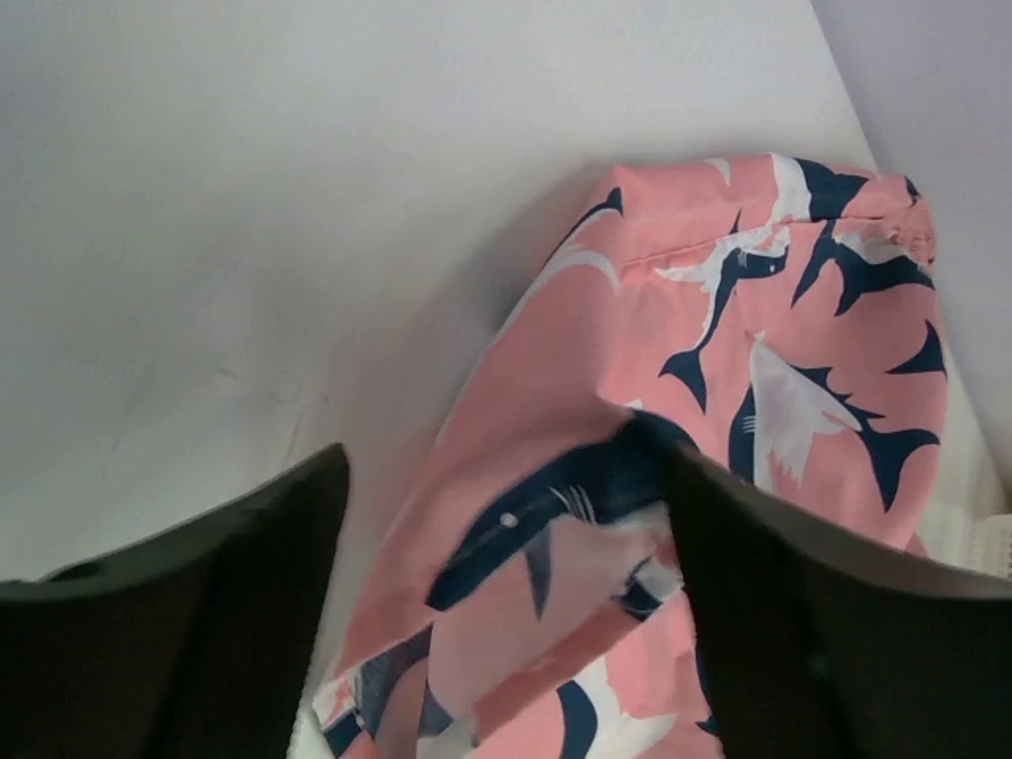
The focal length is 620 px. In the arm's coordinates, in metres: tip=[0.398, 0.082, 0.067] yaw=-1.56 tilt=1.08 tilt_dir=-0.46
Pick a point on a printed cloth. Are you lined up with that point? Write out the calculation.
Printed cloth: pixel (736, 309)
Spot straight below the gripper: (383, 441)
Gap right in the picture ~ 0.200 m
Gap up in the picture ~ 0.057 m
Picture right, in the arm's axes = (cos(yaw), sin(yaw)) = (cos(-1.56), sin(-1.56)) = (0.011, -1.000)
Picture up, in the arm's axes = (-sin(yaw), cos(yaw)) = (1.000, 0.011)
Move = gap right * picture right + gap up * picture up = 0.200 * (0.011, -1.000) + 0.057 * (1.000, 0.011) = (0.059, -0.199) m
New position = tip + move = (0.398, 0.082) + (0.059, -0.199) = (0.457, -0.117) m
Length of the move = sqrt(0.059**2 + (-0.199)**2) = 0.208 m
Lined up (within 0.02 m)? 0.208 >= 0.02, so no
